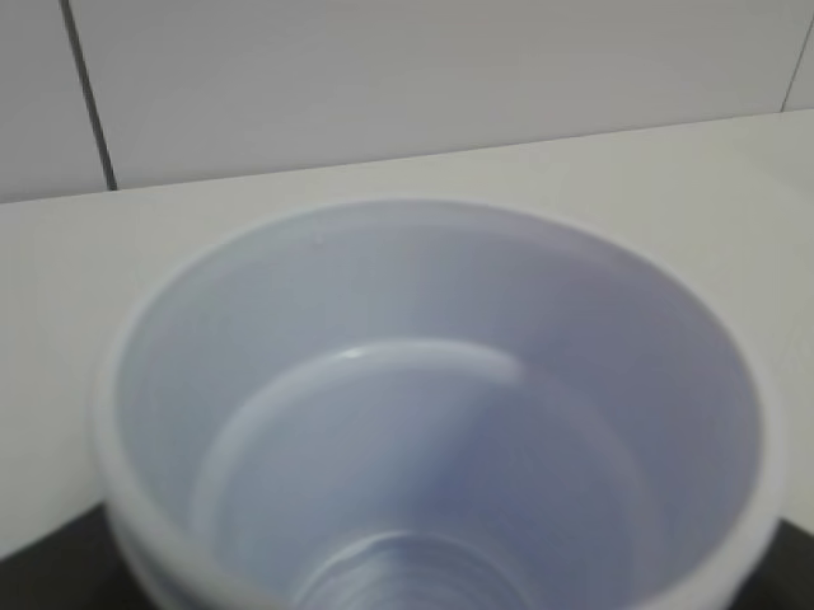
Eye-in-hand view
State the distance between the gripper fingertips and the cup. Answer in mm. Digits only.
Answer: 40
